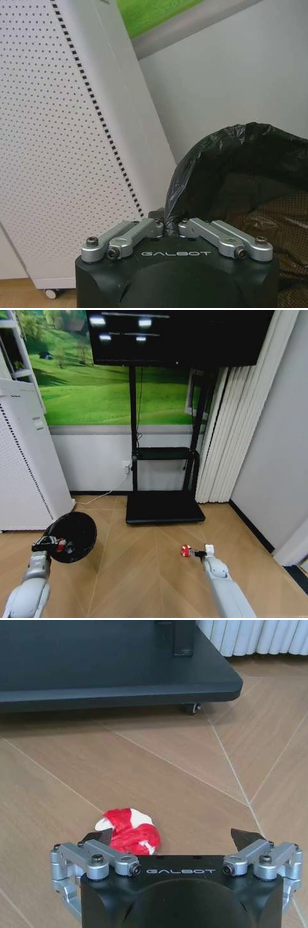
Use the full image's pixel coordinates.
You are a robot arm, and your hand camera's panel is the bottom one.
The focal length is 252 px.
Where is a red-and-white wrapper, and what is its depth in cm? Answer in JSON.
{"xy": [129, 830], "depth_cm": 29.3}
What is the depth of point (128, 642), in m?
0.539
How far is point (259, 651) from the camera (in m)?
0.682
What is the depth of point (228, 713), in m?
0.532
